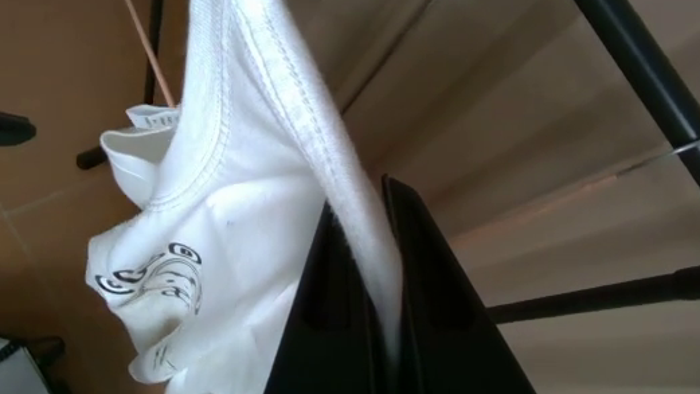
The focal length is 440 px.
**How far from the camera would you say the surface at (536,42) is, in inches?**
The surface at (536,42) sits about 25 in away.

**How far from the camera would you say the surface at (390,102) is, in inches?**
The surface at (390,102) sits about 37 in away.

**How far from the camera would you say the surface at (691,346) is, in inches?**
The surface at (691,346) sits about 27 in away.

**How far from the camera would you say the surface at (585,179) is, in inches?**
The surface at (585,179) sits about 27 in away.

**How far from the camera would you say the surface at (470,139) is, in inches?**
The surface at (470,139) sits about 32 in away.

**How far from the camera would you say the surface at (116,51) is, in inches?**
The surface at (116,51) sits about 51 in away.

